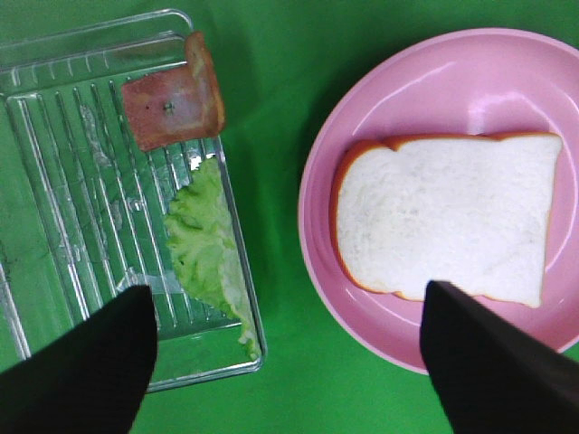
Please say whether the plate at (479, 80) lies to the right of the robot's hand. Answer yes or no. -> yes
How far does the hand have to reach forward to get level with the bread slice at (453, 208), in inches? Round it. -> 6
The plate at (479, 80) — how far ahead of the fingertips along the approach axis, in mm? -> 171
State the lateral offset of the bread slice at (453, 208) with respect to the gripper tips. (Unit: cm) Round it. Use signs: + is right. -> 10
